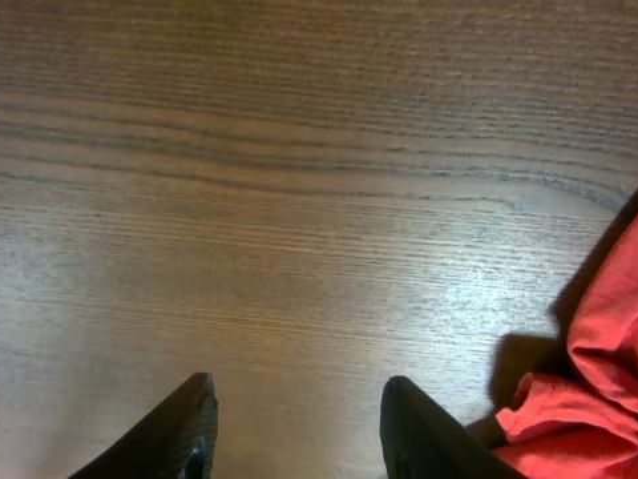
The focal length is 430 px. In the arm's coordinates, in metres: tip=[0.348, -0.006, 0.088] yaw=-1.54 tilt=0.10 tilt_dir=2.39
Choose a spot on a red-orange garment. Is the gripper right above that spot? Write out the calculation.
Red-orange garment: at (628, 423)
Spot straight below the gripper: (314, 211)
Gap right in the image ≈ 0.142 m
Gap up in the image ≈ -0.087 m
Image right, in the arm's axes = (cos(yaw), sin(yaw)) = (cos(-1.54), sin(-1.54)) = (0.031, -1.000)
Image up, in the arm's axes = (-sin(yaw), cos(yaw)) = (1.000, 0.031)
Move = gap right × image right + gap up × image up = 0.142 × (0.031, -1.000) + (-0.087) × (1.000, 0.031) = (-0.083, -0.145) m
New position = tip + move = (0.348, -0.006) + (-0.083, -0.145) = (0.265, -0.151) m
Length of the move = √((-0.083)² + (-0.145)²) = 0.167 m
Lined up (within 0.02 m)? 0.167 ≥ 0.02, so no
